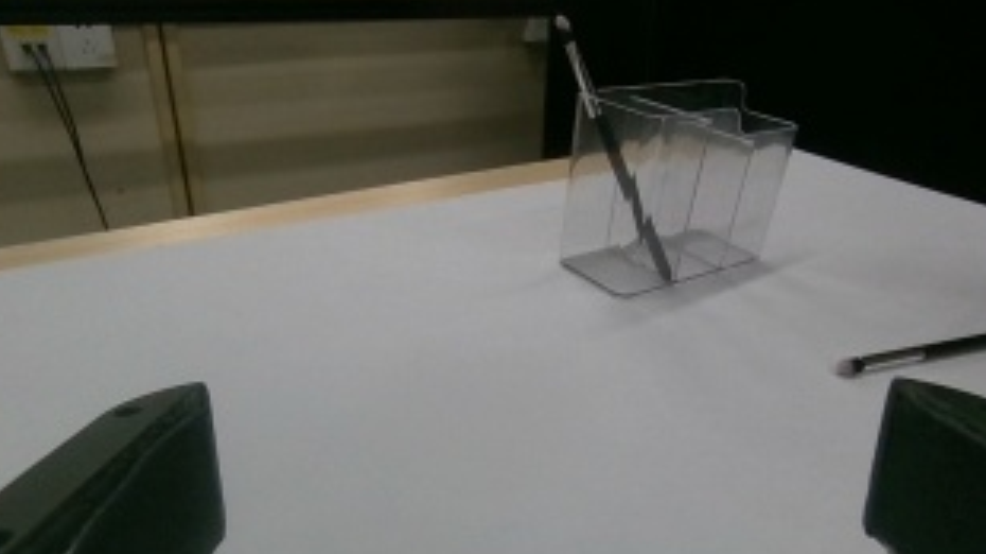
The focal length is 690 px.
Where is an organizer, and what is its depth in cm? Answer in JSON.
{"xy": [704, 148], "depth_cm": 36.1}
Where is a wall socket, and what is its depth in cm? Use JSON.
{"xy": [77, 46], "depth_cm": 120.3}
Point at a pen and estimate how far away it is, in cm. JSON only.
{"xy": [863, 364], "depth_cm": 33.0}
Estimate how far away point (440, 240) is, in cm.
44.4
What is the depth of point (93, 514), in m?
0.061
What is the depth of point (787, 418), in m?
0.298
